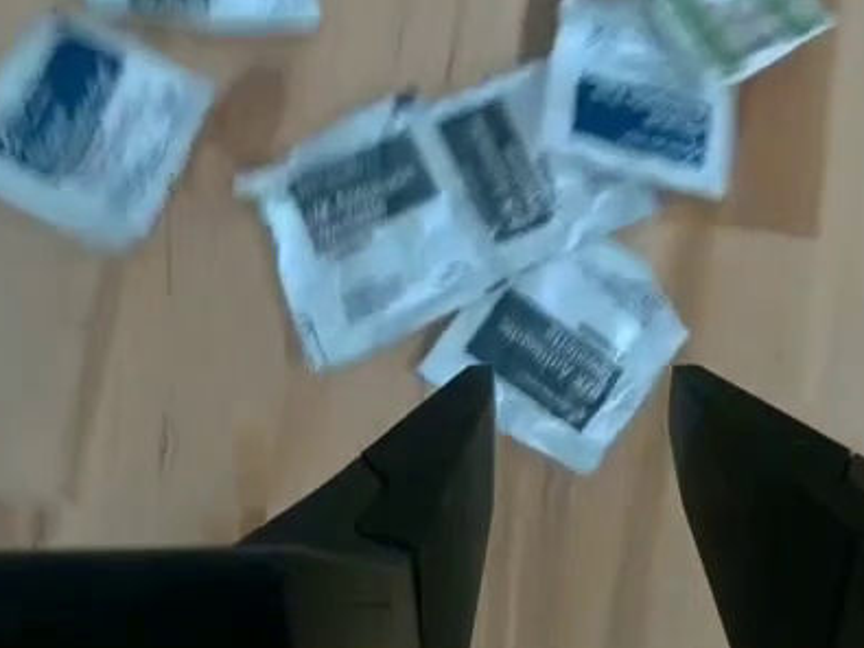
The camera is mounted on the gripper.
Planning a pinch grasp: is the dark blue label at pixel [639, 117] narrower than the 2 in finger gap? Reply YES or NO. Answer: YES
